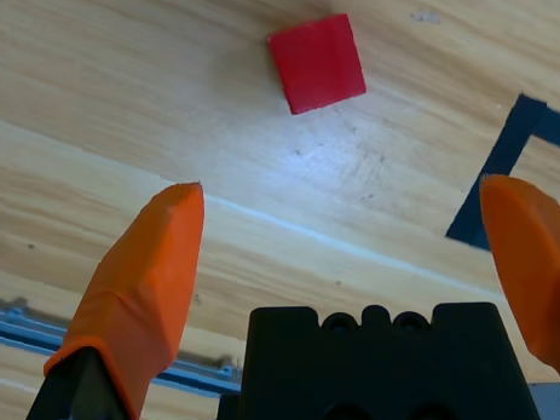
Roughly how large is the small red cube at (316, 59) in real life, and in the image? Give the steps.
Real span: about 4.0 cm
Opposite edges: (306, 23), (329, 103)
Span in the image = sqrt((329 - 306)^2 + (103 - 23)^2) = 83 px
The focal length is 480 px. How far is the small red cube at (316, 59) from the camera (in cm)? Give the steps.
Distance from the camera = focal length * real span / span in the image = 480 * 4.0 / 83 = 23.1 cm
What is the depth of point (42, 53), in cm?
25.2
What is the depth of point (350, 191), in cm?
29.8
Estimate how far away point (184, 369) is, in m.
0.309
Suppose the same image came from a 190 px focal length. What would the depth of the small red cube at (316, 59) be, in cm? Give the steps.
Distance from the camera = focal length * real span / span in the image = 190 * 4.0 / 83 = 9.2 cm
